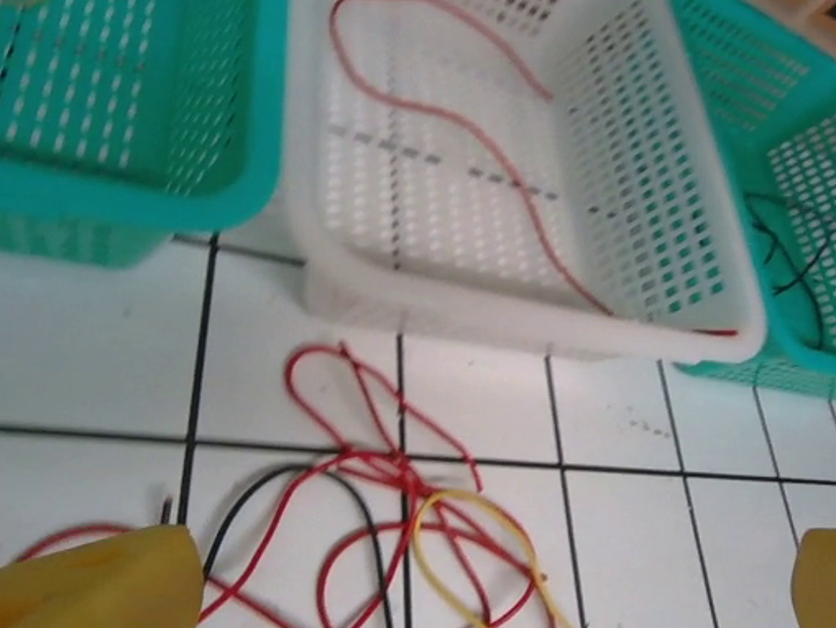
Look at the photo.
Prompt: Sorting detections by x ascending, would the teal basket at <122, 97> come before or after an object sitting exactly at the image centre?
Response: before

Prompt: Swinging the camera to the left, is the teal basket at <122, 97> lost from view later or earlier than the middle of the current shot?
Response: later

